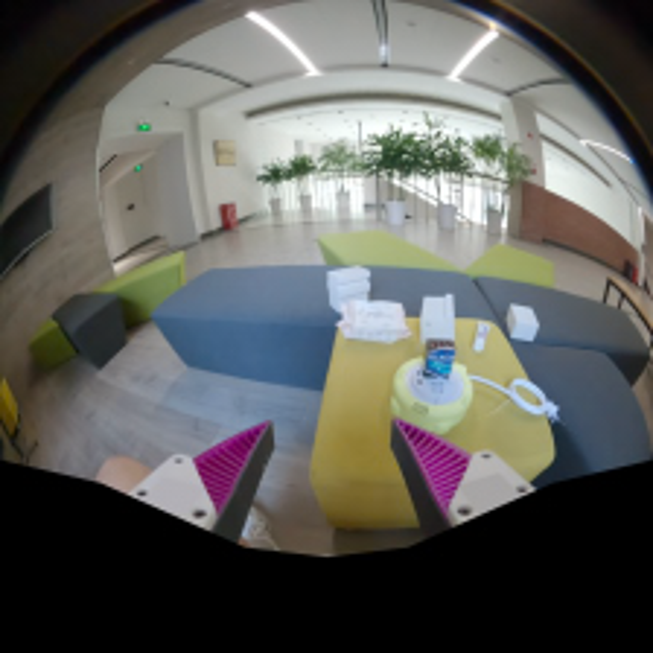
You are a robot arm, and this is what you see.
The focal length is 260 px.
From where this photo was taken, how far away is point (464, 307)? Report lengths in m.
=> 0.744 metres
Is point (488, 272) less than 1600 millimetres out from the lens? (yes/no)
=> yes
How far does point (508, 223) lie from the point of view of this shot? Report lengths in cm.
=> 356.9 centimetres
